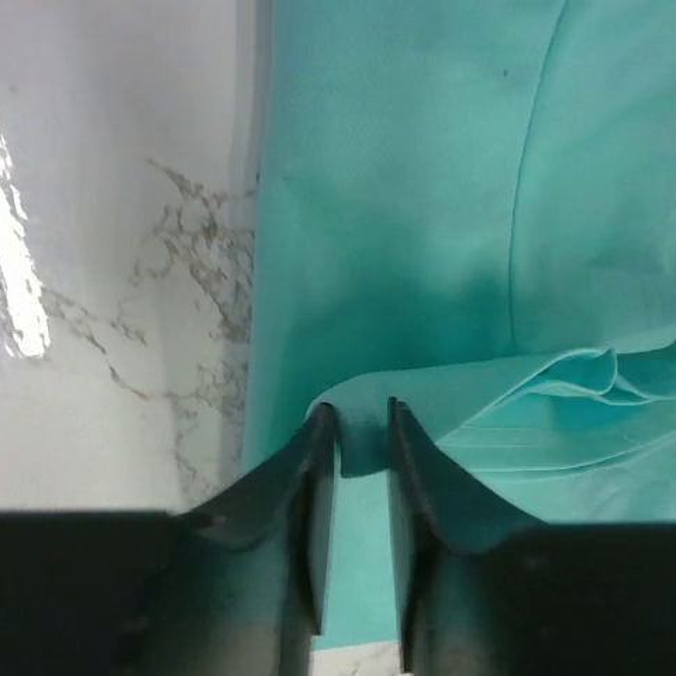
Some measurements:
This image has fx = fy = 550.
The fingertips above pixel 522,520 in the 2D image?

yes

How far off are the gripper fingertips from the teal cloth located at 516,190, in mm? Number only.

92

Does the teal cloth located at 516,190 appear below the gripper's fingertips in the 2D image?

no

